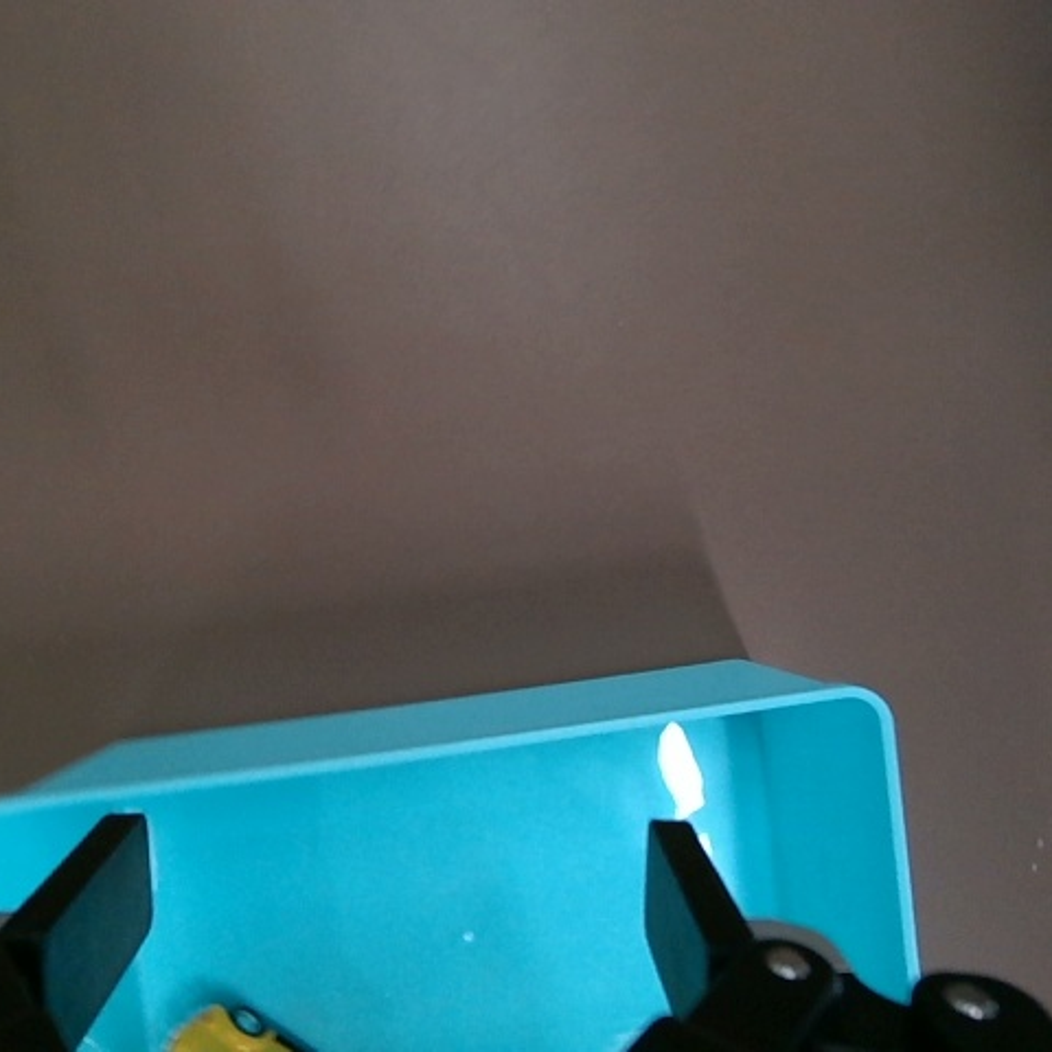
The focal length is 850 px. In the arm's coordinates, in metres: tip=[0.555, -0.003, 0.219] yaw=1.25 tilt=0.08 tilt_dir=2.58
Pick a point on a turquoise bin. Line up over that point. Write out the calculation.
Turquoise bin: pixel (408, 877)
Where the gripper would land: (423, 642)
Offset right in the image ≈ -0.008 m
Offset up in the image ≈ -0.108 m
Image right, in the arm's axes = (cos(yaw), sin(yaw)) = (cos(1.25), sin(1.25)) = (0.315, 0.949)
Image up, in the arm's axes = (-sin(yaw), cos(yaw)) = (-0.949, 0.315)
Move = offset right · image right + offset up · image up = -0.008 · (0.315, 0.949) + (-0.108) · (-0.949, 0.315) = (0.100, -0.042) m
New position = tip + move = (0.555, -0.003) + (0.100, -0.042) = (0.655, -0.045) m
Distance to move = √(0.100² + (-0.042)²) = 0.108 m
Lined up before the move (within 0.02 m)? 0.108 ≥ 0.02, so no
